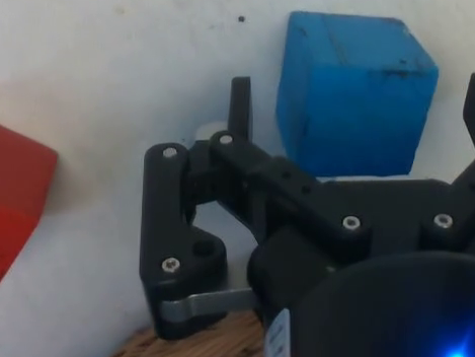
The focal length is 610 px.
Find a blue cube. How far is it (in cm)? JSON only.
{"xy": [359, 81], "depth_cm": 21.8}
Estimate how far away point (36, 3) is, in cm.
23.8
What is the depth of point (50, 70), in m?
0.25
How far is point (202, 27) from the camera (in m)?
0.25
